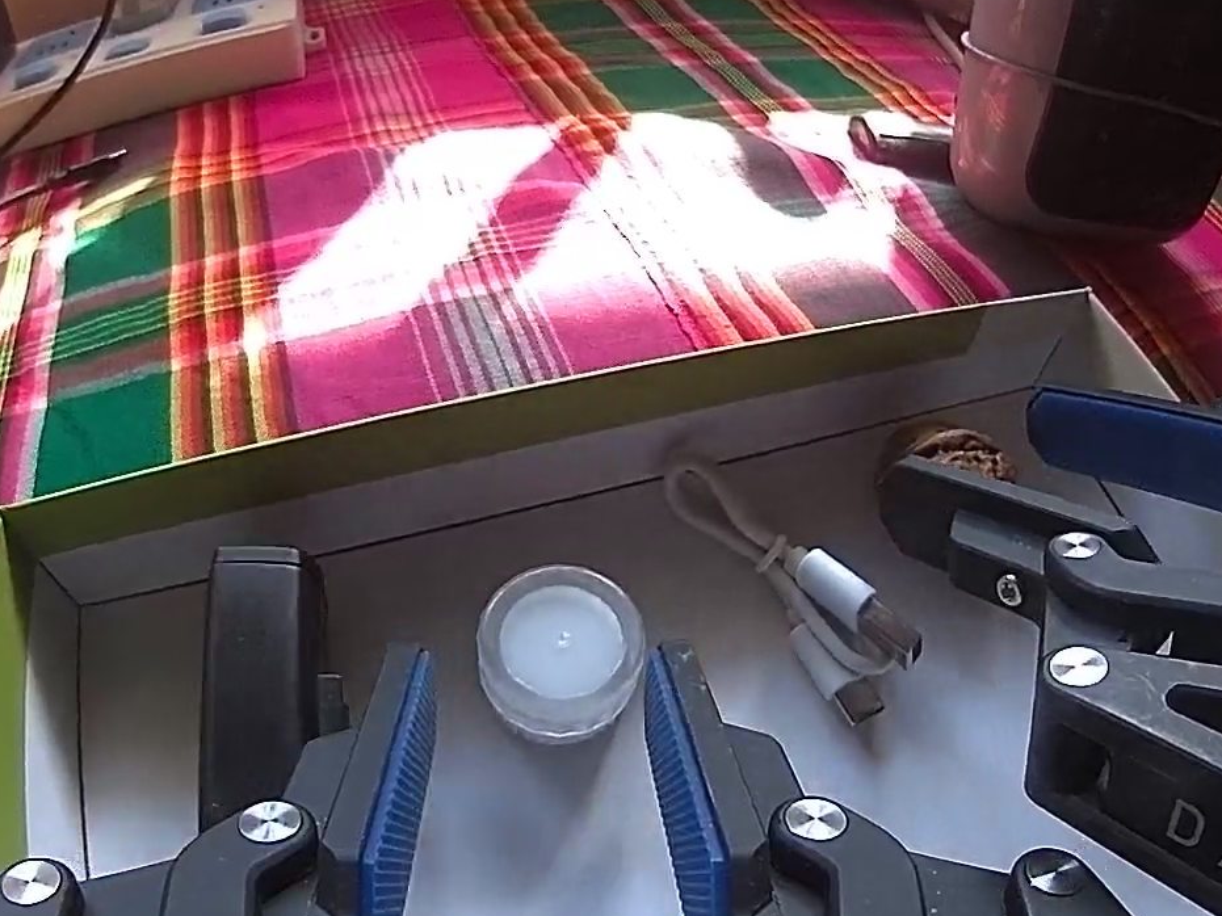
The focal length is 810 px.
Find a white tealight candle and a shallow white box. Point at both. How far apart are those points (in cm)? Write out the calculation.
White tealight candle: pixel (558, 648), depth ≈ 12.6 cm
Shallow white box: pixel (538, 406), depth ≈ 14.1 cm
Offset in the image plane ≈ 3.9 cm
Depth offset = 14.1 − 12.6 = 1.5 cm
Total distance = √(offset in the image plane² + depth offset²) = √(3.9² + 1.5²) = 4.2 cm
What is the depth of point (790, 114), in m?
0.271
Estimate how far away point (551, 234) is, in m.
0.219
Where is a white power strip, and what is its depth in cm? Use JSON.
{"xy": [38, 95], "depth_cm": 24.8}
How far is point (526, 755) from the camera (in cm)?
13.2
